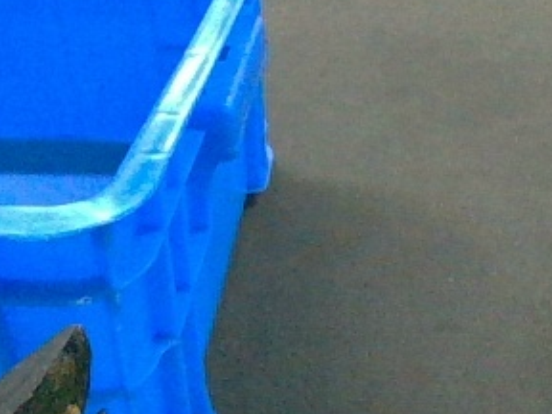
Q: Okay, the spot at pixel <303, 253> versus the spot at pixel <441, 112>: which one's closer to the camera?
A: the spot at pixel <303, 253>
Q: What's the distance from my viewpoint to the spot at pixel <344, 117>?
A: 63.5 cm
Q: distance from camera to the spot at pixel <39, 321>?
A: 24.0 cm
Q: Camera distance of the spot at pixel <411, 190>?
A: 53.4 cm
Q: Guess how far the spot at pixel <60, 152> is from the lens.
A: 56.5 cm
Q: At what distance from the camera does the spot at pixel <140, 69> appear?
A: 53.6 cm
